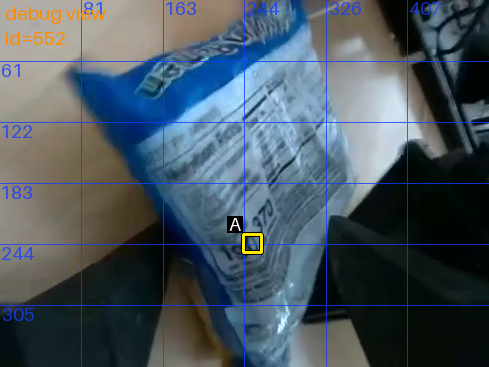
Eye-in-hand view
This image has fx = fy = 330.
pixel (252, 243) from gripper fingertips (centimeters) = 1.5
